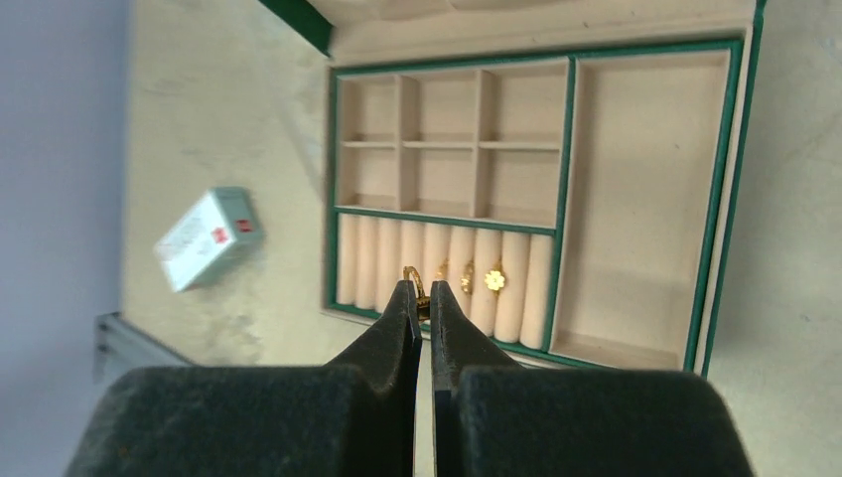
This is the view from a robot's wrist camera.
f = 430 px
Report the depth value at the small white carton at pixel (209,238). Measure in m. 0.39 metres.
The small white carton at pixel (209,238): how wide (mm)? 57 millimetres.
